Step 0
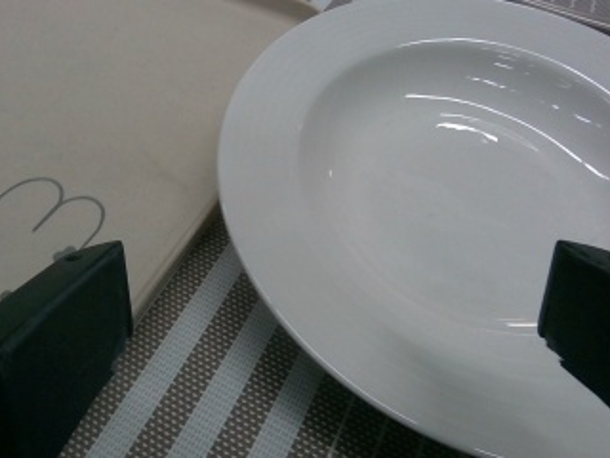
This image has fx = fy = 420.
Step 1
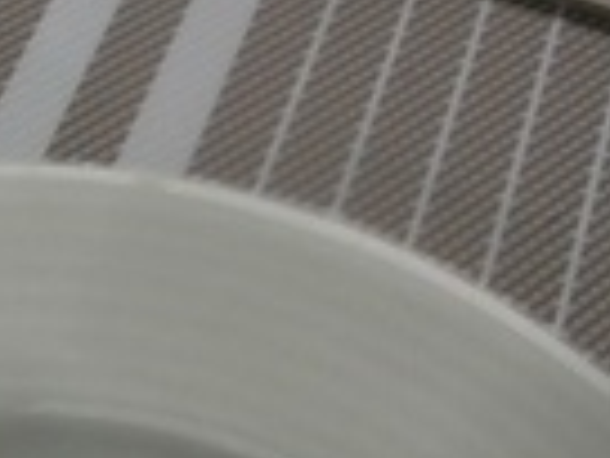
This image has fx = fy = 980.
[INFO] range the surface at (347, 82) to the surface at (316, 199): 0.021 m.
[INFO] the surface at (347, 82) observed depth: 0.162 m.
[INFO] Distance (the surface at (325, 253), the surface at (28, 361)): 0.037 m.
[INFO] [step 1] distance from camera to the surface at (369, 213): 0.155 m.
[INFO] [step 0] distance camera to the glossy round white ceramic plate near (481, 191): 0.182 m.
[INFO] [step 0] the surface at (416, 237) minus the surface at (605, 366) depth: 0.091 m.
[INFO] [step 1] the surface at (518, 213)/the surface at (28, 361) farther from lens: The surface at (518, 213).
